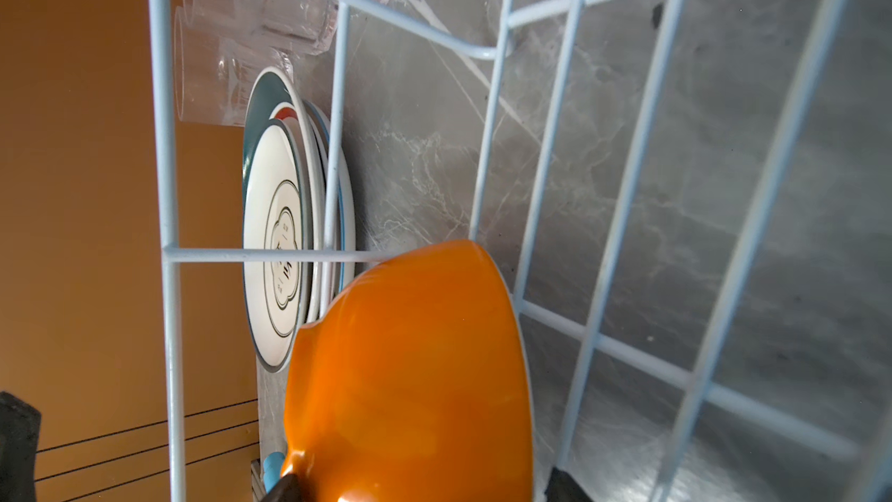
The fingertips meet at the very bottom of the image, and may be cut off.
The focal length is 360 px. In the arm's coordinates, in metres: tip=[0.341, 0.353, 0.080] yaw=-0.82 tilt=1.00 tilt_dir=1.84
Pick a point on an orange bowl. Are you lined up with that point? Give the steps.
Orange bowl: at (412, 390)
Going straight down, the gripper lands at: (421, 490)
Error right in the image ≈ 0.005 m (measured parallel to the ground, though from here the point appears left of the landing spot)
Error up in the image ≈ 0.029 m
Image right, in the arm's axes = (cos(yaw), sin(yaw)) = (cos(-0.82), sin(-0.82)) = (0.682, -0.731)
Image up, in the arm's axes = (-sin(yaw), cos(yaw)) = (0.731, 0.682)
Move = error right × image right + error up × image up = 0.005 × (0.682, -0.731) + 0.029 × (0.731, 0.682) = (0.025, 0.016) m
Goal = tip + move = (0.341, 0.353) + (0.025, 0.016) = (0.366, 0.369) m
Distance to move = √(0.025² + 0.016²) = 0.030 m
Lined up (within 0.02 m)? 0.030 ≥ 0.02, so no
